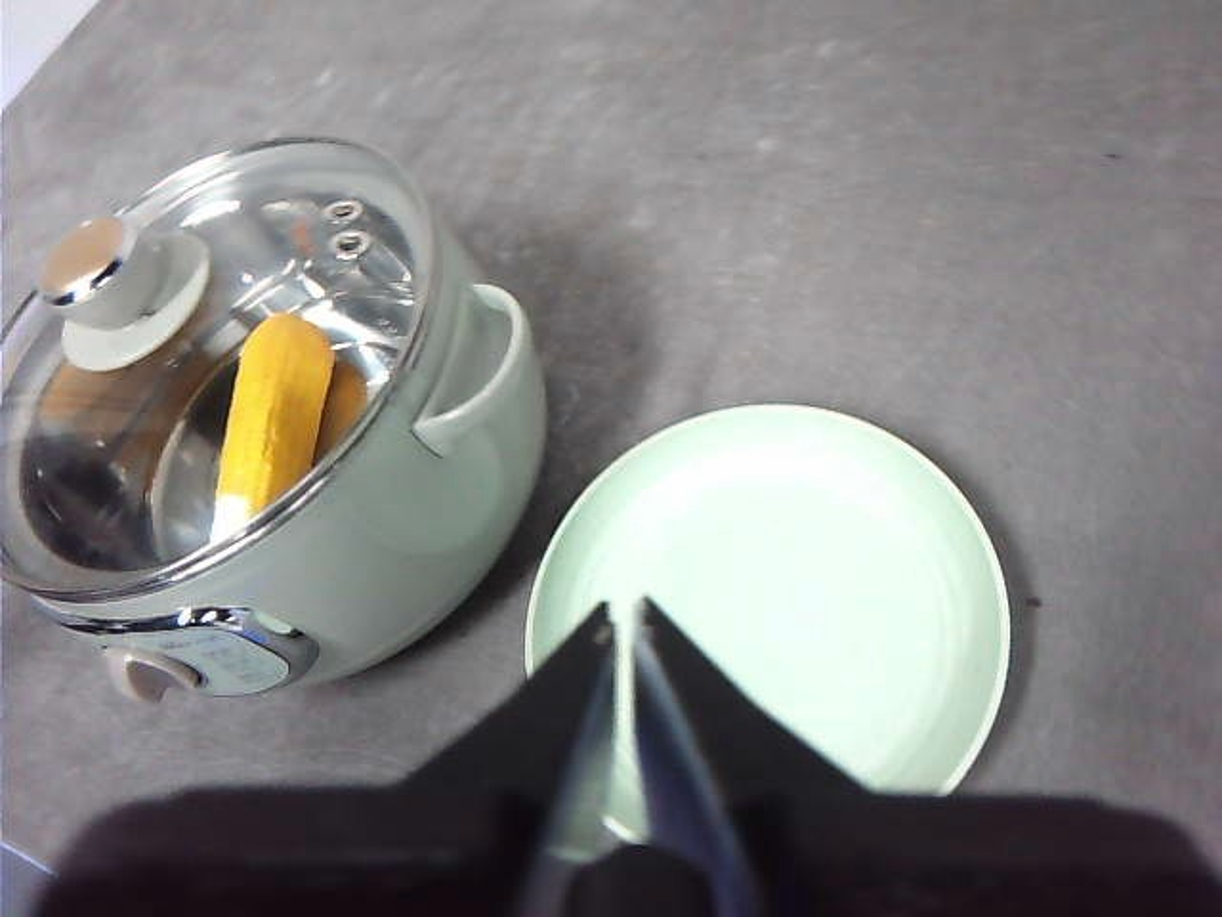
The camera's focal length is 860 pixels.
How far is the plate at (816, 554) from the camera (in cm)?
36.6
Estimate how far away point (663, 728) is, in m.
0.097
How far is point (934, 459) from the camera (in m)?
0.394
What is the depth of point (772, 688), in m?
0.362
